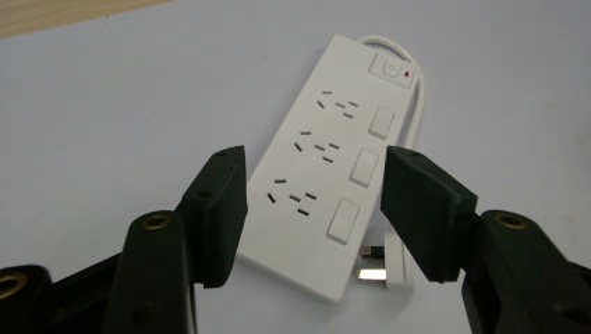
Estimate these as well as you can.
For this image, determine the depth of the strip at [333, 131].
(A) 15.0 inches
(B) 41.4 inches
(C) 9.1 inches
(D) 25.0 inches
C
camera to the spot at [119, 292] distance pls
(A) 2.1 inches
(B) 1.3 inches
(C) 3.3 inches
A
I'm trying to tell which is farther from the camera, the spot at [211, 317] or the spot at [463, 194].
(A) the spot at [463, 194]
(B) the spot at [211, 317]
B
